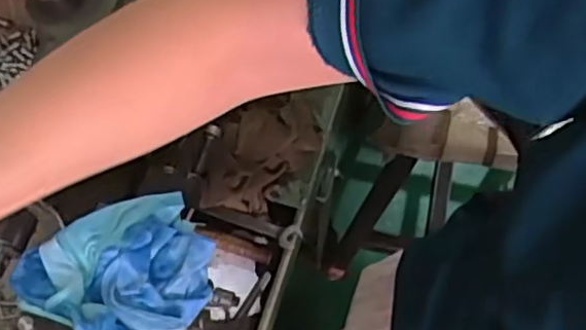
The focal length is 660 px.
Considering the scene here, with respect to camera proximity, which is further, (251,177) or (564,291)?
(251,177)

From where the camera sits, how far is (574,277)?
280 mm

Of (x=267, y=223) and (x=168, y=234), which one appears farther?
(x=267, y=223)

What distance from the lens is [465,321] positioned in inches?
17.25

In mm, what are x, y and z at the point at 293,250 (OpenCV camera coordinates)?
(0, 82, 638)

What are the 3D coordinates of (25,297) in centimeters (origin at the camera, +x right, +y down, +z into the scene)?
(-17.8, 8.8, 43.5)

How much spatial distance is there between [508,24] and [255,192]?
0.45 m

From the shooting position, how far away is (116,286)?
43.2cm

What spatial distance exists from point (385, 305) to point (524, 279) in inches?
9.84

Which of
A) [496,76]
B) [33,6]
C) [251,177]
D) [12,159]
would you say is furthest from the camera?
[251,177]

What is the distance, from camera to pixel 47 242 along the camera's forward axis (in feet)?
1.48

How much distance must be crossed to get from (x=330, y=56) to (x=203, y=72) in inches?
2.48

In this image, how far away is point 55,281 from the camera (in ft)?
1.44

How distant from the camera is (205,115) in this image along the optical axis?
330mm

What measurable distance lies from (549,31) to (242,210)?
479mm

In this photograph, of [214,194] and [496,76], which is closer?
[496,76]

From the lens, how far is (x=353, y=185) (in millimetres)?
1379

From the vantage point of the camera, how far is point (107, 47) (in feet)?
0.94

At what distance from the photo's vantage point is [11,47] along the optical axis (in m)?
0.73

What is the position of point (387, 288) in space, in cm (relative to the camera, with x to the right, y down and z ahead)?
(8.3, 10.9, 58.5)

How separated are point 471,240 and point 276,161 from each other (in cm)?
23.5

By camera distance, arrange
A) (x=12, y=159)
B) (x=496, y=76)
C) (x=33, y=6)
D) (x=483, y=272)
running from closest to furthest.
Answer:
(x=496, y=76)
(x=12, y=159)
(x=483, y=272)
(x=33, y=6)

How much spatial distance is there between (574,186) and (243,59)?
0.499 ft
